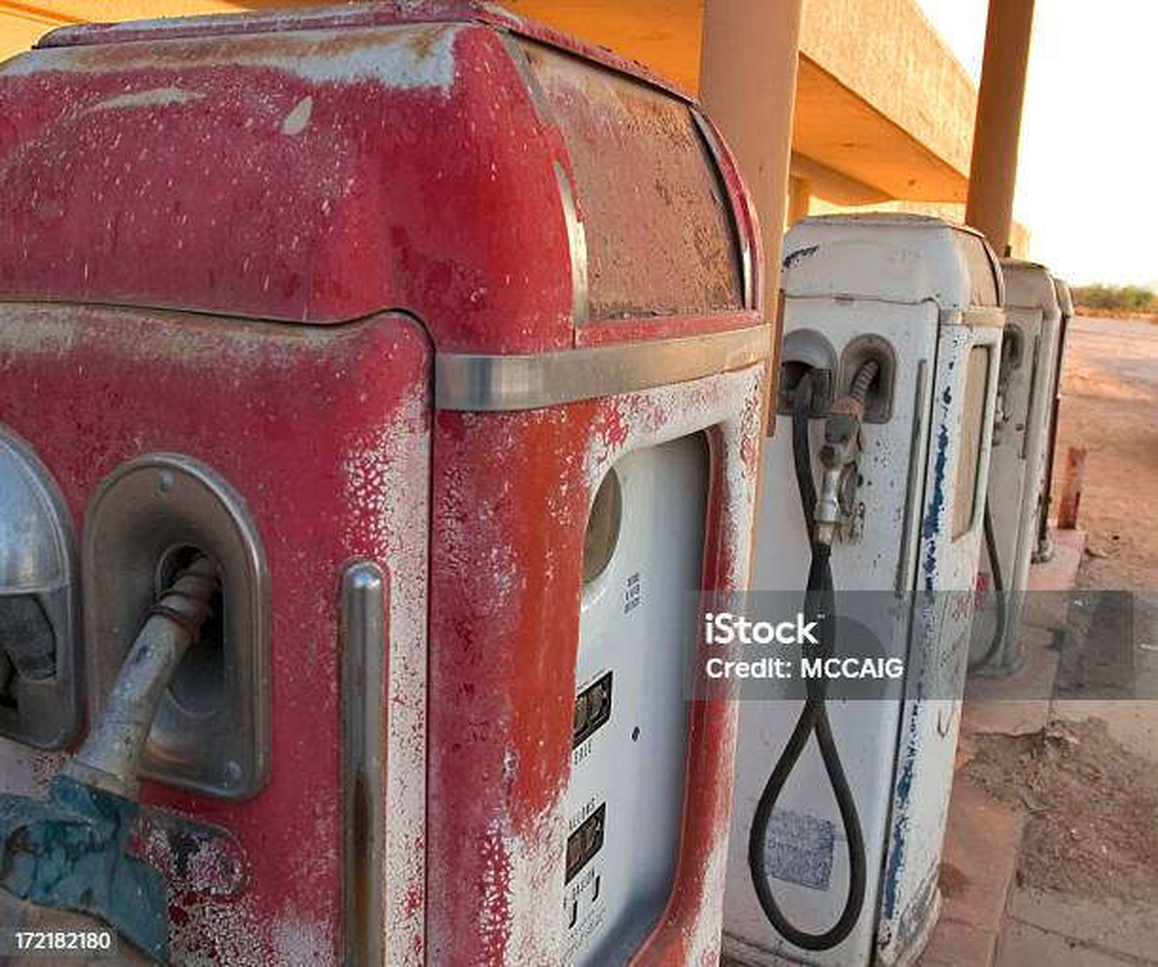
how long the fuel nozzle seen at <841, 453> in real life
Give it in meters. 0.3
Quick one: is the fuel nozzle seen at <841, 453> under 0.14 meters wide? yes
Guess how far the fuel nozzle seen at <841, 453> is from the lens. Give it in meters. 3.3
